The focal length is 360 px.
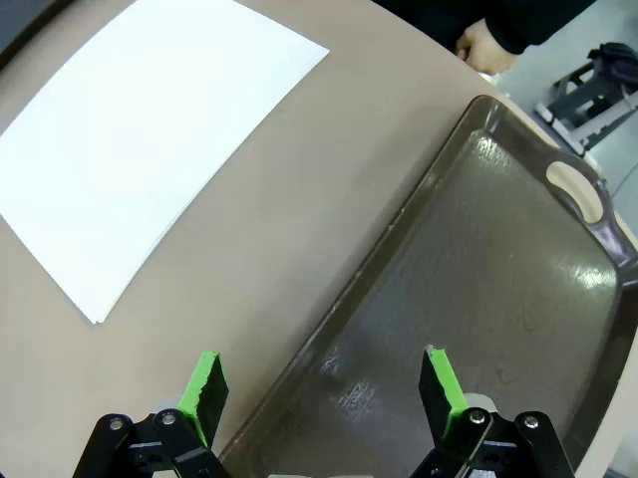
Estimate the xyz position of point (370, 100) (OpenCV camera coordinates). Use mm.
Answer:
(41, -125, 279)

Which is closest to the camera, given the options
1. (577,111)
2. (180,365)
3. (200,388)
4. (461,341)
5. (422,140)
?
(200,388)

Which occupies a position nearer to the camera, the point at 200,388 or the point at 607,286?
the point at 200,388

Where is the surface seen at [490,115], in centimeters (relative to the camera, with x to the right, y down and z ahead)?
(15.1, -12.0, 27.9)

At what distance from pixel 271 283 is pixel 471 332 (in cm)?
15.4

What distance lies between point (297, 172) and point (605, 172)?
2007 mm

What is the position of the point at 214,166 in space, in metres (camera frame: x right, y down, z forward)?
(-0.077, -0.061, 0.251)

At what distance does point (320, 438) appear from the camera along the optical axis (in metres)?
0.225

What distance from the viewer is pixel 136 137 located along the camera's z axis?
24.7 cm

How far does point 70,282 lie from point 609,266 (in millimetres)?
497

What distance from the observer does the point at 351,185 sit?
0.261 metres

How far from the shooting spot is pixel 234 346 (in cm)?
23.0

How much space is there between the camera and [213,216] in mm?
244

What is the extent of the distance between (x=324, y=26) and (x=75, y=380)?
0.366m

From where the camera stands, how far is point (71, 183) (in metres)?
0.233

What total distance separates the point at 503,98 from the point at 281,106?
221mm

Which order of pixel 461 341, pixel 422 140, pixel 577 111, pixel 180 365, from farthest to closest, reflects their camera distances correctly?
pixel 577 111 > pixel 422 140 > pixel 461 341 > pixel 180 365

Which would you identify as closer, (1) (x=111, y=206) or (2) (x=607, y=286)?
(1) (x=111, y=206)

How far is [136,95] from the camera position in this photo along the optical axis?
0.253 metres

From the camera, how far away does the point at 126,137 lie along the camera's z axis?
0.806ft

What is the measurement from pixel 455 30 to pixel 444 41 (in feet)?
0.091

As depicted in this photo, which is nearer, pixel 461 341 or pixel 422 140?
pixel 461 341

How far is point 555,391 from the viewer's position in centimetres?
25.8
